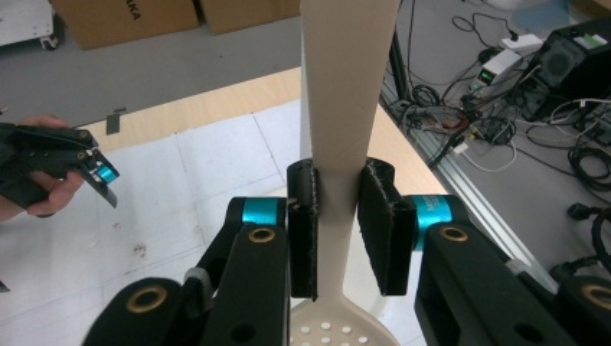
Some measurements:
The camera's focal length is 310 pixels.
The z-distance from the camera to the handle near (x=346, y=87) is 75 millimetres.
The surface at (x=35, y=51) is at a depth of 1623 millimetres.
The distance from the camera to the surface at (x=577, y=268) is 1036 millimetres.
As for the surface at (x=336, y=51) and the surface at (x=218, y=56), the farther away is the surface at (x=218, y=56).
